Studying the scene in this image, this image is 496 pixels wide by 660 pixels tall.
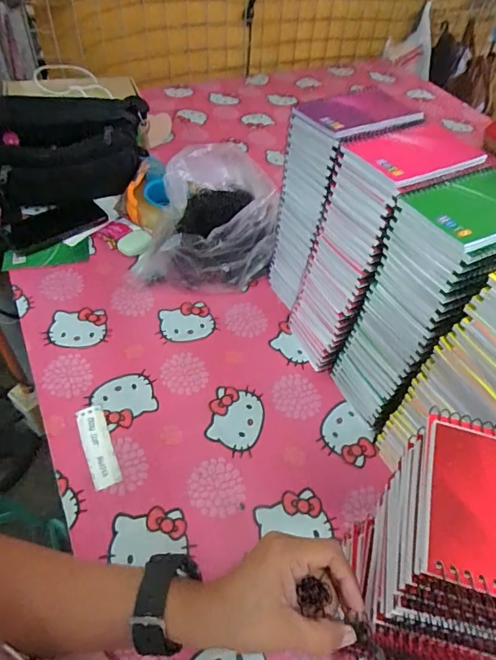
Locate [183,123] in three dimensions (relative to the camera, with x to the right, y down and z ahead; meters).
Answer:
(-0.151, -0.487, 1.053)

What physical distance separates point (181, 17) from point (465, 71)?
3.127 ft

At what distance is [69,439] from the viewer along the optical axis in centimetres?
54.1

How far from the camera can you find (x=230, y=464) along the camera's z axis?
53.1cm

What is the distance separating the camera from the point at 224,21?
1283 mm

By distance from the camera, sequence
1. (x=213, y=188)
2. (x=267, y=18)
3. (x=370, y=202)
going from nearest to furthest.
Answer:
(x=370, y=202), (x=213, y=188), (x=267, y=18)

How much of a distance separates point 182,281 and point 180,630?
18.91 inches

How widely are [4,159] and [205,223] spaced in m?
0.358

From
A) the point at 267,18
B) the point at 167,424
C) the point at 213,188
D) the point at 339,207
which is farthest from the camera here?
the point at 267,18

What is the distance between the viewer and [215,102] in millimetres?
1177

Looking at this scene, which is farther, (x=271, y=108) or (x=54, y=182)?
(x=271, y=108)

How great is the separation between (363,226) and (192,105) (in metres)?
0.891

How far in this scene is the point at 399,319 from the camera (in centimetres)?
46.4

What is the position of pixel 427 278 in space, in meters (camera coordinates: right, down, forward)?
(0.163, -0.047, 0.406)

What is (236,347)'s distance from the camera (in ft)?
2.102

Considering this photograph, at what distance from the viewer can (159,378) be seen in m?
0.604

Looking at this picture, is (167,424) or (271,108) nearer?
(167,424)

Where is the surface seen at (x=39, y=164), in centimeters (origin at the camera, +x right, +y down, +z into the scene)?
(-35.4, -28.2, 76.4)

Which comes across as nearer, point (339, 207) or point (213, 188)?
point (339, 207)

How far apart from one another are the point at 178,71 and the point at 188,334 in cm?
95.0

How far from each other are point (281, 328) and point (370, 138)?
29.2 cm

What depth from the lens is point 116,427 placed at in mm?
552

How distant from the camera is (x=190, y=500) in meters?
0.504
